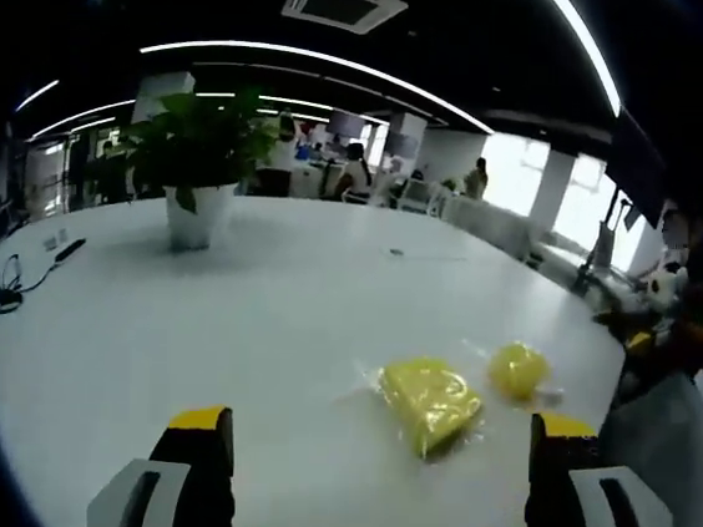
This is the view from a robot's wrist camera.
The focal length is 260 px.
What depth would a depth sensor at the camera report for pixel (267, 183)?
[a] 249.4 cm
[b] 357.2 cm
[a] 249.4 cm
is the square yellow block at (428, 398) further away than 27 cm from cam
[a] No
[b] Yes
[a] No
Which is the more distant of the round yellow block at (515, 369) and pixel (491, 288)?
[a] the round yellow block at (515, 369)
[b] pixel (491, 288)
[b] pixel (491, 288)
